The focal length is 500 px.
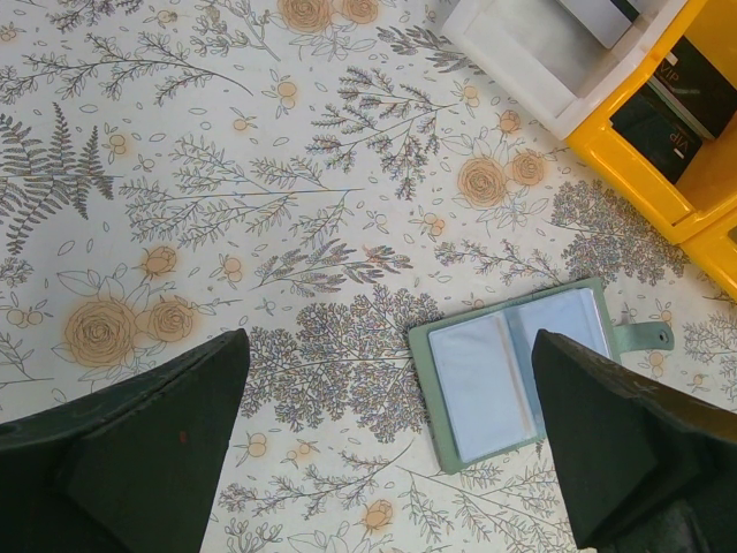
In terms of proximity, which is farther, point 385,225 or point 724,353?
point 724,353

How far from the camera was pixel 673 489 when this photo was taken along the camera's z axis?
7.2 cm

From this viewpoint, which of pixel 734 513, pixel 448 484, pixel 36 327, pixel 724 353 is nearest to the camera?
pixel 734 513

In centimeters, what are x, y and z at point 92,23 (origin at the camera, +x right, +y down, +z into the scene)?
(-18.2, -16.7, 33.9)

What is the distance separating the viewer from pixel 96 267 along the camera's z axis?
32.0 centimetres

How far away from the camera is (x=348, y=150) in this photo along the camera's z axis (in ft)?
1.171

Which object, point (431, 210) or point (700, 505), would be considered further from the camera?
point (431, 210)

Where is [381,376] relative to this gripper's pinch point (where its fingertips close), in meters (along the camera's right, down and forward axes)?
(0.002, 0.048, 0.192)

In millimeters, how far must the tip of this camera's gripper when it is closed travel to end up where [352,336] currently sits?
193

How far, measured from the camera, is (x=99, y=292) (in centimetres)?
31.9

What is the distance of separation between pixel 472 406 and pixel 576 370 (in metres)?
0.238

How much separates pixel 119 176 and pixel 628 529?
1.109 ft

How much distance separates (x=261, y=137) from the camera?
34.8cm

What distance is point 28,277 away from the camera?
0.313m

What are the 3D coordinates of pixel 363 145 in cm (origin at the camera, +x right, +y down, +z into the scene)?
(-0.3, -9.4, 35.9)

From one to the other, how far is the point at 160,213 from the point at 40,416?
10.48 inches

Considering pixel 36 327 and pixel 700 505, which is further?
pixel 36 327

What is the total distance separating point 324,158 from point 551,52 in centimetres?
21.0

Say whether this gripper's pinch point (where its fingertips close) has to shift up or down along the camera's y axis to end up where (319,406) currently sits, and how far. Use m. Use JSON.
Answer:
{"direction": "down", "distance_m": 0.066}

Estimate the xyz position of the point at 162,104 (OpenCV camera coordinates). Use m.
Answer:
(-0.137, -0.115, 0.340)

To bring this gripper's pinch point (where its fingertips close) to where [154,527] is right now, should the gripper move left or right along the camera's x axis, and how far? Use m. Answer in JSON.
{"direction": "left", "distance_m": 0.047}

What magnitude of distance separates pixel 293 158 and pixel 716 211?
0.303 metres

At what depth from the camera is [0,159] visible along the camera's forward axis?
0.319 metres

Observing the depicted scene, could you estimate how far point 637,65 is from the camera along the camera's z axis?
1.040 ft

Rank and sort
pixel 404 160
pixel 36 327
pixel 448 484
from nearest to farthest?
pixel 36 327 < pixel 448 484 < pixel 404 160

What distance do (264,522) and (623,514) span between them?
0.279 metres

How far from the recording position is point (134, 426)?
0.086 metres
